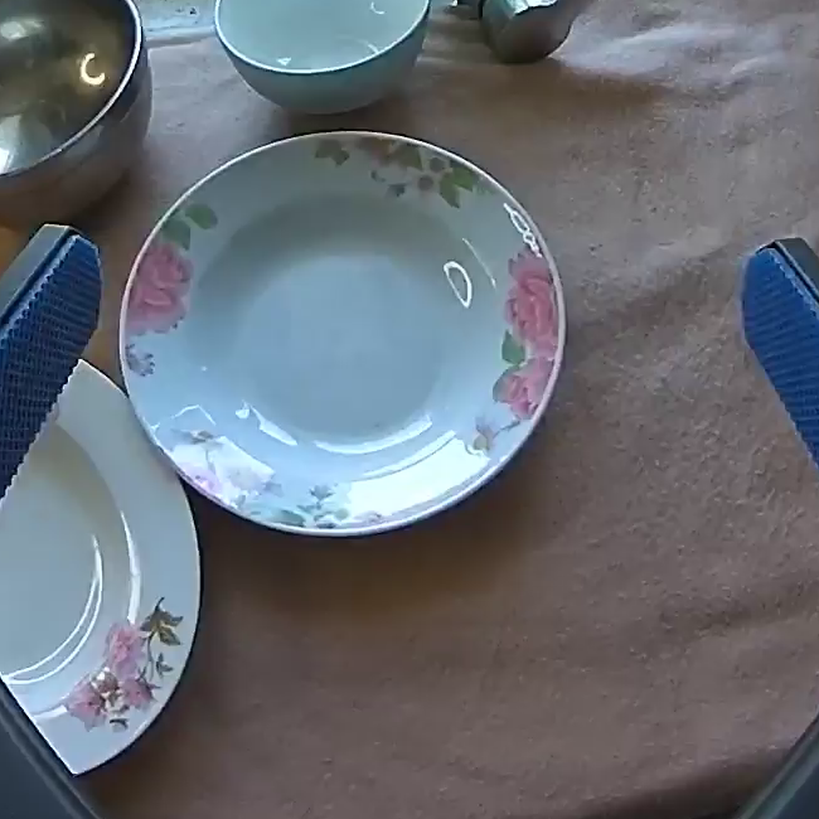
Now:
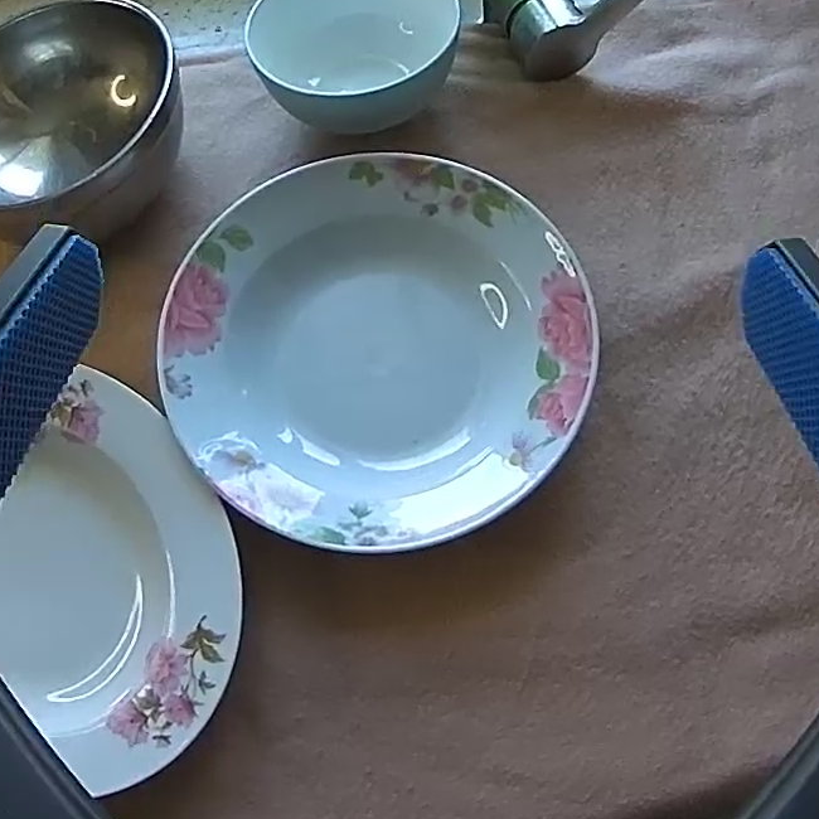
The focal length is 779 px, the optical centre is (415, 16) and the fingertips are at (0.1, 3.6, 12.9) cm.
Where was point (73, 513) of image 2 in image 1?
[33, 492]
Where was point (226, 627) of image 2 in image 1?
[184, 610]
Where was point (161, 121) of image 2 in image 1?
[128, 98]
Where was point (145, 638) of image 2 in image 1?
[104, 619]
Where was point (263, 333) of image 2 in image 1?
[227, 311]
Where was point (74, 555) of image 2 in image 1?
[33, 533]
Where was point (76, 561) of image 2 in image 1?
[35, 540]
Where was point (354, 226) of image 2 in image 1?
[320, 205]
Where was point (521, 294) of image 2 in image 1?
[486, 275]
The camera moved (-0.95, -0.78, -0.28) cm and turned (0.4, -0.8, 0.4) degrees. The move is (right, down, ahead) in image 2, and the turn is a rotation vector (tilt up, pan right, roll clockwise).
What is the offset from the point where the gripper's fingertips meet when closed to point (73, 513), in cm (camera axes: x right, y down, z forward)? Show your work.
In image 1: (33, 492)
Lens distortion: too large to triangulate
Estimated depth ≈ 24.9 cm
Right of the camera ≈ -14.1 cm
Down from the camera ≈ 20.5 cm
From the fingertips = (right, down, depth) - fingertips = (-14.1, 20.5, 24.9) - (0.1, 3.6, 12.9) = (-14.2, 16.9, 12.0) cm
Between the fingers? no
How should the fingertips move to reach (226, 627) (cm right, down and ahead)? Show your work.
In image 1: (184, 610)
Lens distortion: too large to triangulate
Estimated depth ≈ 20.6 cm
Right of the camera ≈ -6.7 cm
Down from the camera ≈ 21.7 cm
From the fingertips = (right, down, depth) - fingertips = (-6.7, 21.7, 20.6) - (0.1, 3.6, 12.9) = (-6.8, 18.1, 7.7) cm
Between the fingers? no
